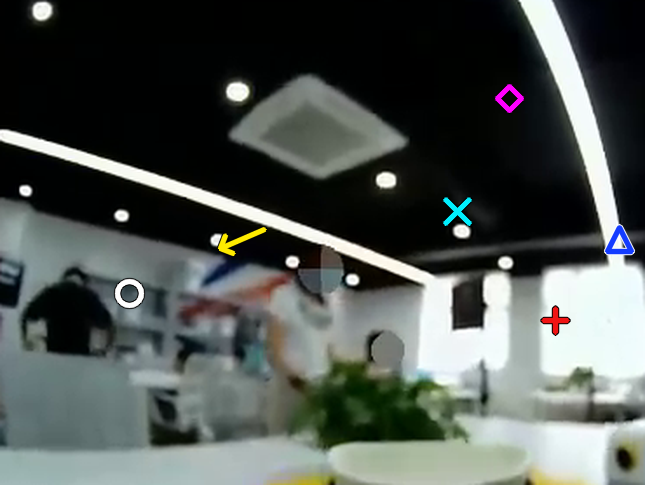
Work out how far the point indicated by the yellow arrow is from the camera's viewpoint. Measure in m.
~5.96 m

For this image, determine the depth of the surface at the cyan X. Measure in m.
~4.32 m

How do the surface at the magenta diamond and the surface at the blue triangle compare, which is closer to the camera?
The surface at the magenta diamond

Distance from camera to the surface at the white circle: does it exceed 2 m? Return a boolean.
True

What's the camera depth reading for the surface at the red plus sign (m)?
~4.58 m

